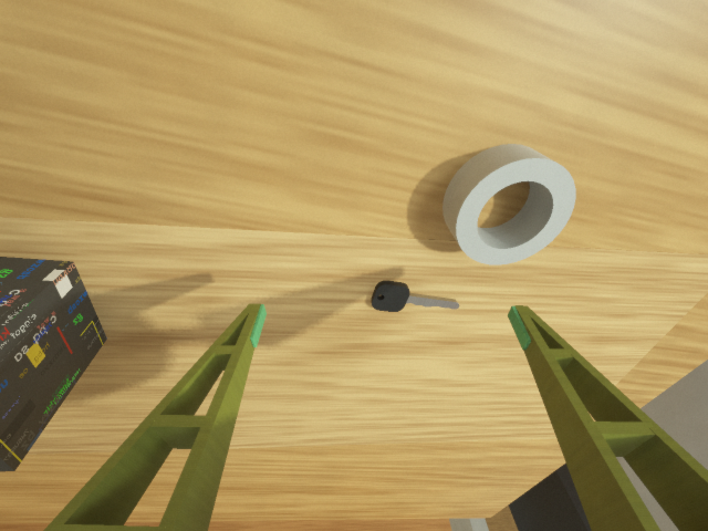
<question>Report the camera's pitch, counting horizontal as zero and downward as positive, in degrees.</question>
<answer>~53°</answer>
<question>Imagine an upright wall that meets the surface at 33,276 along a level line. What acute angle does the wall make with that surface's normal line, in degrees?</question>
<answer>~90°</answer>
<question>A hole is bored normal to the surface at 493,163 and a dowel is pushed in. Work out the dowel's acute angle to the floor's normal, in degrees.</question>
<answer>~89°</answer>
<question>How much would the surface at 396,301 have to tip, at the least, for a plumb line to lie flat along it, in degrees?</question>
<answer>~90°</answer>
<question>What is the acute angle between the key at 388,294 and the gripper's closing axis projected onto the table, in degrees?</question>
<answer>~14°</answer>
